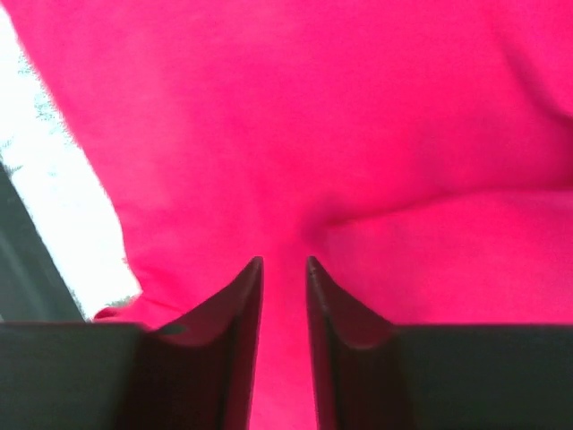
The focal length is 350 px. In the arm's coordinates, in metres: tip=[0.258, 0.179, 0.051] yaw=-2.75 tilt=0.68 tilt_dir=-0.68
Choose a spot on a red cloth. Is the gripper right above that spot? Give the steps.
Red cloth: at (387, 139)
Spot straight below the gripper: (308, 239)
Gap right in the image ≈ 0.036 m
Gap up in the image ≈ 0.051 m
Image right, in the arm's axes = (cos(yaw), sin(yaw)) = (cos(-2.75), sin(-2.75)) = (-0.924, -0.382)
Image up, in the arm's axes = (-sin(yaw), cos(yaw)) = (0.382, -0.924)
Move = gap right · image right + gap up · image up = 0.036 · (-0.924, -0.382) + 0.051 · (0.382, -0.924) = (-0.014, -0.061) m
Goal = tip + move = (0.258, 0.179) + (-0.014, -0.061) = (0.244, 0.118) m
Distance to move = √((-0.014)² + (-0.061)²) = 0.063 m
Lined up (within 0.02 m)? 0.063 ≥ 0.02, so no
